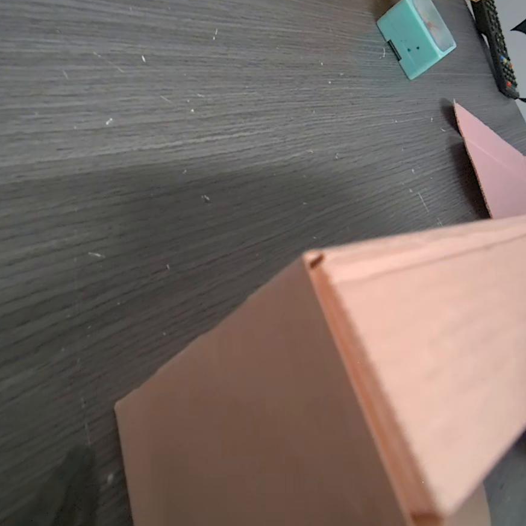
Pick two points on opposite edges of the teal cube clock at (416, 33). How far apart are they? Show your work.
Physical span: about 5.9 cm
Edges: (398, 2), (434, 63)
Apparent span = sqrt((434 - 398)^2 + (63 - 2)^2) = 71 px
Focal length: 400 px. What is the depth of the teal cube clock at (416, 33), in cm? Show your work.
Distance = focal length * physical span / apparent span = 400 * 5.9 / 71 = 33.2 cm
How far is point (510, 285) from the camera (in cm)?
10.1
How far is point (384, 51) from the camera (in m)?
0.359
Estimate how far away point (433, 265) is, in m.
0.087
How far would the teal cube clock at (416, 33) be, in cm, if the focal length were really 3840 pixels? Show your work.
Distance = focal length * physical span / apparent span = 3840 * 5.9 / 71 = 319.1 cm
